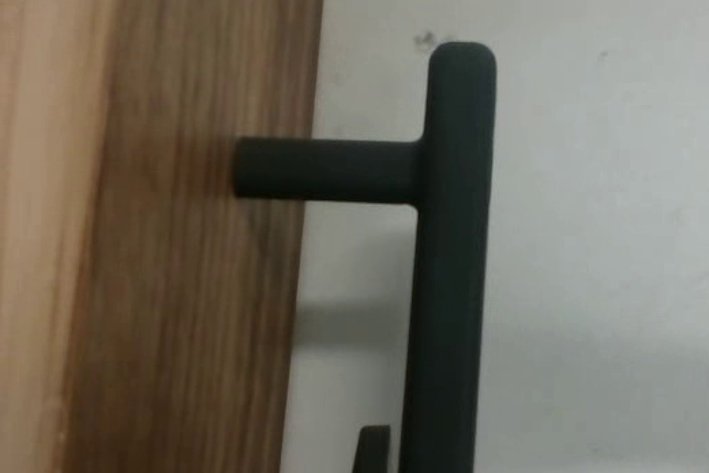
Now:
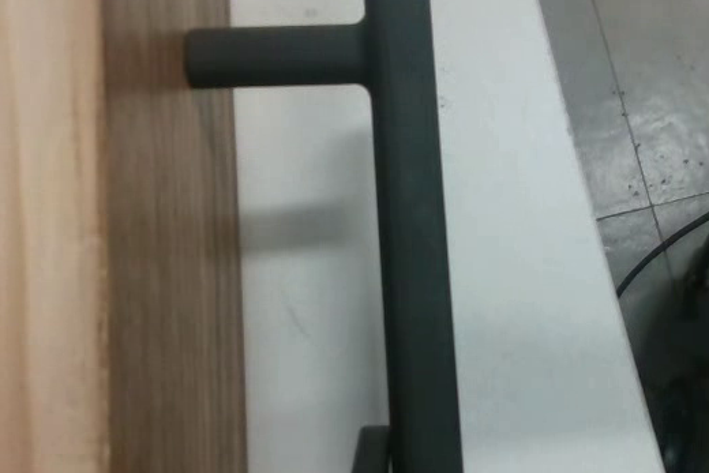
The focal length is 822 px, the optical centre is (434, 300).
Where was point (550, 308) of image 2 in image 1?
out of view
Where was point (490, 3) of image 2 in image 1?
out of view
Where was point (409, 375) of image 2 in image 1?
moved
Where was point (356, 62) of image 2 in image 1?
moved
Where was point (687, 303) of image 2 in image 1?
out of view
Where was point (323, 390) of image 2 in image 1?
out of view
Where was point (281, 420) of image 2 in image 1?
out of view
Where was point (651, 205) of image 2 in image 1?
out of view
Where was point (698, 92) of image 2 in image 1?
out of view
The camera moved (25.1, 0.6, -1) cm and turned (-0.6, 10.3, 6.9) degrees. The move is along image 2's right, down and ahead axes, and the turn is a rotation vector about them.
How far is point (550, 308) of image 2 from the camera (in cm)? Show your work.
Match in image 1: out of view, so can't triangulate
Depth ≈ 25.1 cm
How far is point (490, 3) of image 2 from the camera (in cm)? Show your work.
Match in image 1: out of view, so can't triangulate
Depth ≈ 26.5 cm
